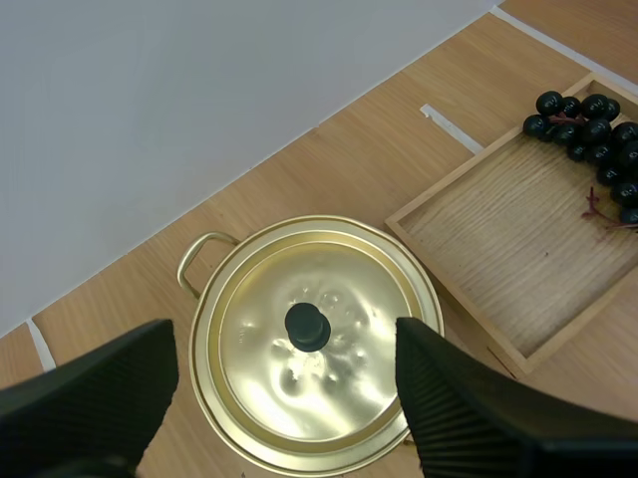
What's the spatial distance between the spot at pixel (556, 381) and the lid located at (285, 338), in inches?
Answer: 8
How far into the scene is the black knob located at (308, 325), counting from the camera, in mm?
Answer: 233
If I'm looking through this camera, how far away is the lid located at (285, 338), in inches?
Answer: 10
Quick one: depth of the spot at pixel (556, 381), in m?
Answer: 0.29
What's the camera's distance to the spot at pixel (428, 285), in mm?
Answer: 259
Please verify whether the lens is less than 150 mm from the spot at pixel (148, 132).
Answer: No.
